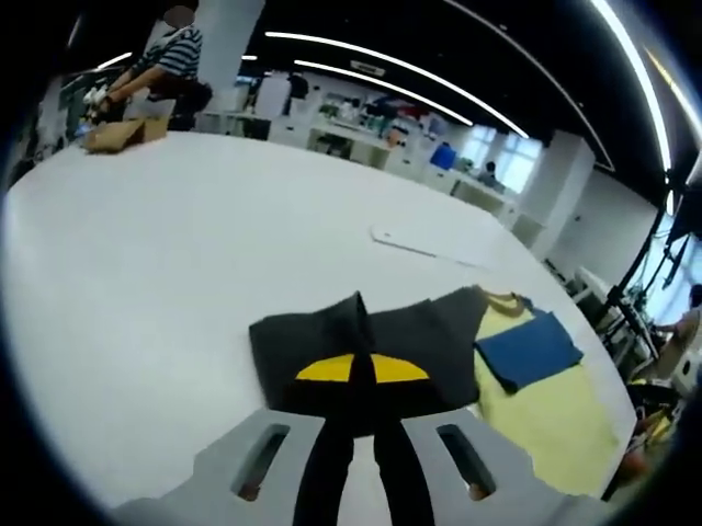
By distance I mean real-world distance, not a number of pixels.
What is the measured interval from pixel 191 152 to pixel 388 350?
0.770 m

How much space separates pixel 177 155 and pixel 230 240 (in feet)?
1.749

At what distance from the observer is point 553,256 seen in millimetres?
3451

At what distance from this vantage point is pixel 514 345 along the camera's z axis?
26.5 cm

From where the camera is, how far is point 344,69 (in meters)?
4.134

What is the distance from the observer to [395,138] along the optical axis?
217.5 cm

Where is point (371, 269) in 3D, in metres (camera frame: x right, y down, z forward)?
(0.015, 0.014, 0.325)

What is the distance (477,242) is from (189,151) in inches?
36.39

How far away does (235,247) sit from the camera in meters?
0.268

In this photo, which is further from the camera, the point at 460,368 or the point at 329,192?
the point at 329,192

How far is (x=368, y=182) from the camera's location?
0.700m

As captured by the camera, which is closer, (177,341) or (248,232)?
(177,341)

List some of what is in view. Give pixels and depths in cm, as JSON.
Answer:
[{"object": "white table", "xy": [165, 253], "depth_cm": 21.0}, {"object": "thin white sheet", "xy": [422, 243], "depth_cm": 45.1}]

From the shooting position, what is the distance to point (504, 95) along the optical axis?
3.063 metres

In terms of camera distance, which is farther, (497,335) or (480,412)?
(497,335)

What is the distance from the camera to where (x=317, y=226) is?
14.79 inches

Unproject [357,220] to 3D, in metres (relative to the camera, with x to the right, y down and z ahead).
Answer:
(-0.007, -0.074, 0.443)

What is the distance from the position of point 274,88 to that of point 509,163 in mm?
4830
